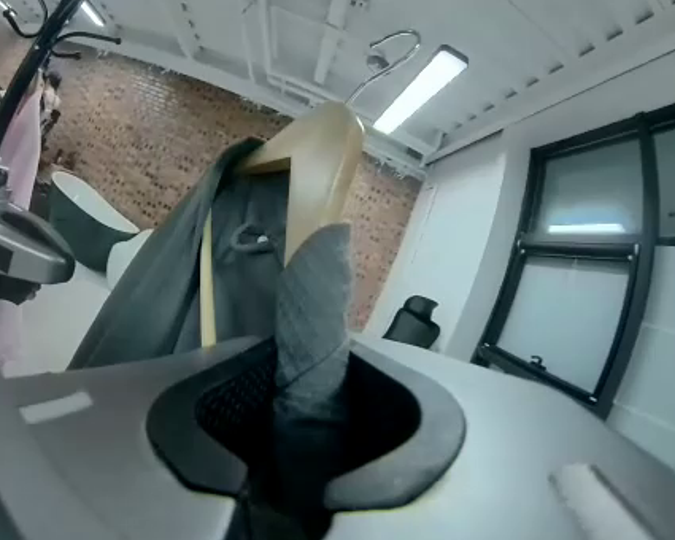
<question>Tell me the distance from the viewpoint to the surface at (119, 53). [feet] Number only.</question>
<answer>5.3</answer>
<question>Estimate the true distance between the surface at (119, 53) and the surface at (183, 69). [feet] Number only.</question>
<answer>4.0</answer>
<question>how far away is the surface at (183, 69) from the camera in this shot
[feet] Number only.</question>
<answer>6.3</answer>
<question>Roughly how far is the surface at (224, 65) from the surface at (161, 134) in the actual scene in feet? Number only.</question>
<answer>3.9</answer>
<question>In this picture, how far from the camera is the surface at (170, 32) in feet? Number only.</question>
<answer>5.4</answer>
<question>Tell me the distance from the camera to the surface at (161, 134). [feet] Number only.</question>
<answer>6.8</answer>
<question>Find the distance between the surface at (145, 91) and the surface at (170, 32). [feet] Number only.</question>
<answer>2.8</answer>
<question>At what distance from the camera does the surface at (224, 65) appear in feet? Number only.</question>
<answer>6.8</answer>
